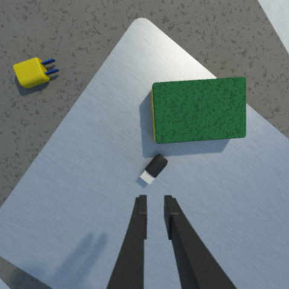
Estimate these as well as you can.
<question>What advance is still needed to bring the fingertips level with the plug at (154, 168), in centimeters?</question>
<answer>Estimated 11 cm.</answer>
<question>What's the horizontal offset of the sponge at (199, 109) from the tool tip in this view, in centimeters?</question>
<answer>Roughly 6 cm to the right for the sponge at (199, 109).</answer>
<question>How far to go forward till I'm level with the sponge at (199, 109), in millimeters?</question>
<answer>About 91 mm along the axis.</answer>
